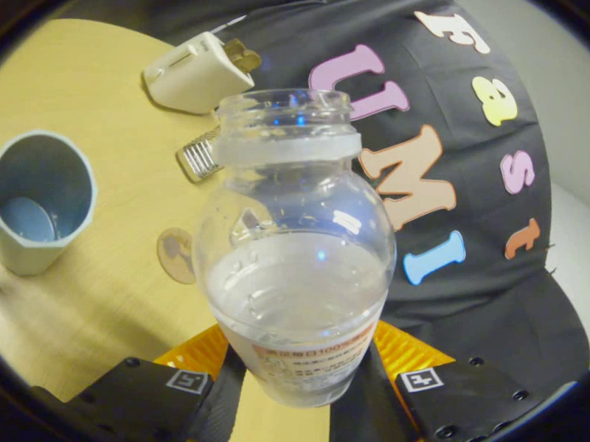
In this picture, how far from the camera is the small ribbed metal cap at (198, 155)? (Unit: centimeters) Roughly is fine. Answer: About 37 centimeters.
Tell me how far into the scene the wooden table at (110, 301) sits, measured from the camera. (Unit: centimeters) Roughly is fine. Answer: About 15 centimeters.
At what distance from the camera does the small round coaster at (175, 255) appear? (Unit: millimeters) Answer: About 273 millimeters.
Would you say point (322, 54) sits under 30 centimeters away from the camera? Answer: No.
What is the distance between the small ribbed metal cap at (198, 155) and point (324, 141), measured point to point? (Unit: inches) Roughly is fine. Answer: About 15 inches.
